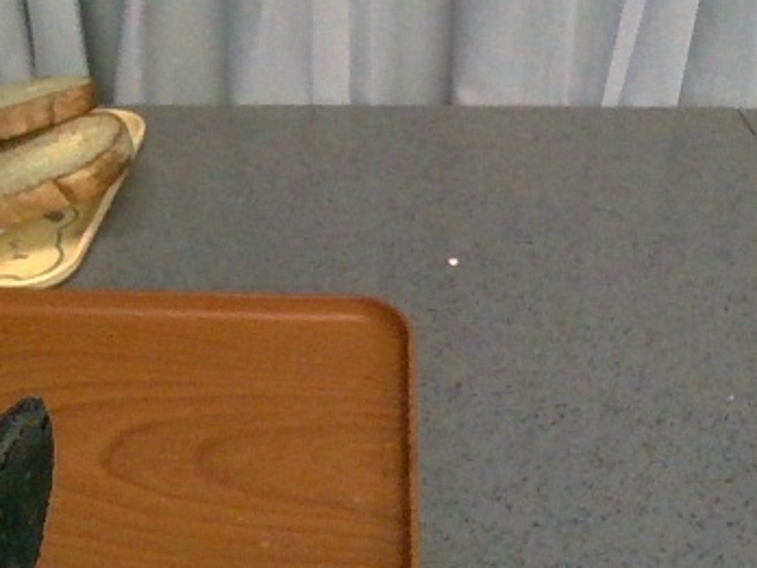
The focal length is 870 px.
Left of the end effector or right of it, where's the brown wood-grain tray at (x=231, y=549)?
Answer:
Left.
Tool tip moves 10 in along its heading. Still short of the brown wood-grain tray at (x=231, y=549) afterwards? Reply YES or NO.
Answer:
NO.
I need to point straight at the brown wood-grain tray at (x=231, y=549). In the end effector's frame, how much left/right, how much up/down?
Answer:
2.1 in to the left, 9.0 in down.
